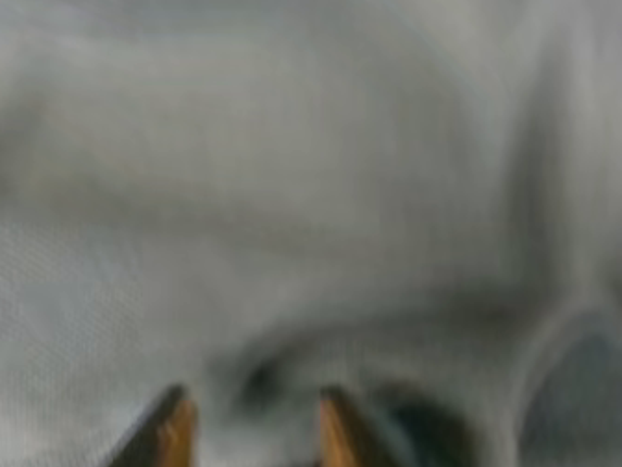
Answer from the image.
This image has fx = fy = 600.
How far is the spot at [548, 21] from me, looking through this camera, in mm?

161 mm

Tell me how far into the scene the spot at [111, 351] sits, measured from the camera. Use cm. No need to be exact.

14 cm

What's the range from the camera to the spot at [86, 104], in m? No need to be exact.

0.14 m

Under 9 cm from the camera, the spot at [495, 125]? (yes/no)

No

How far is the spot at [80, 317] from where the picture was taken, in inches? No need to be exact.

6 in

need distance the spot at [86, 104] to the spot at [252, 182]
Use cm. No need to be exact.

4 cm

